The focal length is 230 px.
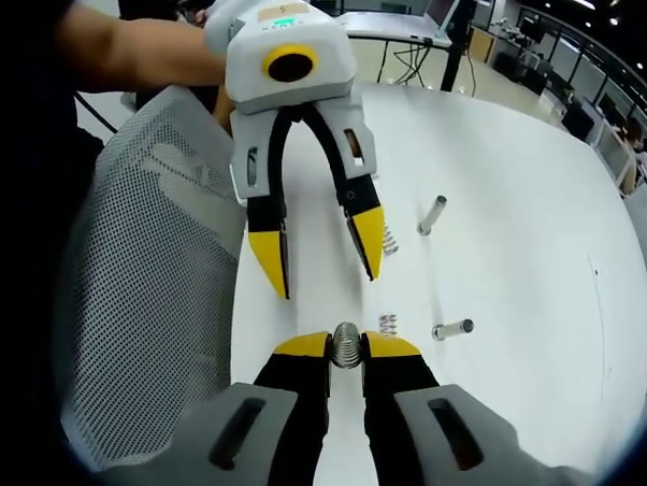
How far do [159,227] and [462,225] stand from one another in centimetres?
33.8

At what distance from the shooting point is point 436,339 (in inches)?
7.35

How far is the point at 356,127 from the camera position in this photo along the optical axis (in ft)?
0.426

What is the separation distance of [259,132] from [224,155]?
173mm

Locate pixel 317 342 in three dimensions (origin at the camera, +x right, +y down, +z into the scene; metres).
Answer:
(-0.003, 0.048, 0.103)

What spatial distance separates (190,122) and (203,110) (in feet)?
0.072

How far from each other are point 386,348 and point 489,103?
2.114ft

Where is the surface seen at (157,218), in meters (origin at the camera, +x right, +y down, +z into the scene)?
(-0.165, -0.022, 0.181)

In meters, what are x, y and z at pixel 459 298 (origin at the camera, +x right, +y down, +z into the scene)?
(0.141, 0.059, 0.203)

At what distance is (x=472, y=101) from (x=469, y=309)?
0.505m

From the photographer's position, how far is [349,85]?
0.364 ft

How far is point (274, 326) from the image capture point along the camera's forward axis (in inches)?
8.14

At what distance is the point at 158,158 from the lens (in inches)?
6.99

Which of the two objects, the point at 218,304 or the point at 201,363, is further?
the point at 218,304

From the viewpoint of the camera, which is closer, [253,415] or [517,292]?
[253,415]

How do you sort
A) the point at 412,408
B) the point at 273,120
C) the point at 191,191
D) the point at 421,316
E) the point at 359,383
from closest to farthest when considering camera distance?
the point at 412,408
the point at 273,120
the point at 359,383
the point at 421,316
the point at 191,191

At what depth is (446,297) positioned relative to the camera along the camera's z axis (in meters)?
0.205

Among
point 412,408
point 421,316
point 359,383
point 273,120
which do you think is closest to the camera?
point 412,408

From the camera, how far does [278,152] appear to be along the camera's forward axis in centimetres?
14.2

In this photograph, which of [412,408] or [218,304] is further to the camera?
[218,304]

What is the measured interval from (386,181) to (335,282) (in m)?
0.148

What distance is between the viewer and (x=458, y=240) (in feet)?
0.766

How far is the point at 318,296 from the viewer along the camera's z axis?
218mm
